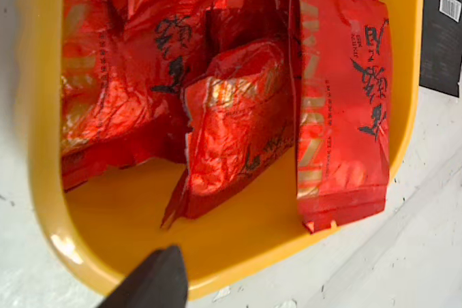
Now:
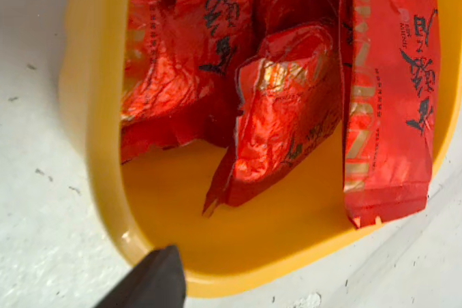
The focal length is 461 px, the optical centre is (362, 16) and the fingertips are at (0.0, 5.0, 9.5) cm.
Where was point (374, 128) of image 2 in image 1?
[326, 136]
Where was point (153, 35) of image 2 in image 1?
[103, 61]
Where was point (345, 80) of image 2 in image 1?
[296, 92]
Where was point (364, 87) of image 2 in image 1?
[314, 97]
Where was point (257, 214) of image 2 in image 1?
[215, 224]
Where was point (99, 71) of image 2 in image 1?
[36, 100]
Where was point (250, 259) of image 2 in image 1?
[204, 268]
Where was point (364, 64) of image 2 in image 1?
[314, 76]
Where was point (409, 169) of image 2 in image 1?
[365, 173]
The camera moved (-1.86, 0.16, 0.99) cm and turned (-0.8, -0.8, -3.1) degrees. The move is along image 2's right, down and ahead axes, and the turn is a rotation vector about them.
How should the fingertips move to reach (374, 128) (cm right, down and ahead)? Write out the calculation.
In image 1: (326, 136)
Lens distortion: small
With the camera's turn undone = (326, 136) rotated by (0.8, 0.8, 3.1) degrees = (326, 127)
Parallax in x = 326 − 374 = -48 px
Pixels from centre = 326 − 362 = -36 px
Depth = (focal length × move right − pixels from centre × move ahead) / parallax = (461 × (-1.86) − (-36) × 0.99) / (-48) = (-857.46 − (-35.64)) / (-48) = -821.82 / (-48) = 17.1 cm
Right of the camera ≈ 0.4 cm
Down from the camera ≈ 3.9 cm
From the fingertips = (right, down, depth) − fingertips = (0.4, 3.9, 17.1) − (0.0, 5.0, 9.5) = (0.4, -1.1, 7.6) cm
Would closing now pinch that exact spot? no
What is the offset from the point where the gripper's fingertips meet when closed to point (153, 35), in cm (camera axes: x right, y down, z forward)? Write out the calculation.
In image 1: (103, 61)
Lens distortion: small
With the camera's turn undone = (103, 61) rotated by (0.8, 0.8, 3.1) degrees = (110, 40)
Parallax in x = 110 − 153 = -43 px
Pixels from centre = 110 − 362 = -252 px
Depth = (focal length × move right − pixels from centre × move ahead) / parallax = (461 × (-1.86) − (-252) × 0.99) / (-43) = (-857.46 − (-249.48)) / (-43) = -607.98 / (-43) = 14.1 cm
Right of the camera = (x − centre x) × depth / focal length = (153 − 362) × 14.1 / 461 = -6.4 cm
Down from the camera = (y − centre y) × depth / focal length = (35 − 16) × 14.1 / 461 = 0.6 cm
From the fingertips = (right, down, depth) − fingertips = (-6.4, 0.6, 14.1) − (0.0, 5.0, 9.5) = (-6.4, -4.4, 4.6) cm
Would closing now pinch that exact spot? no
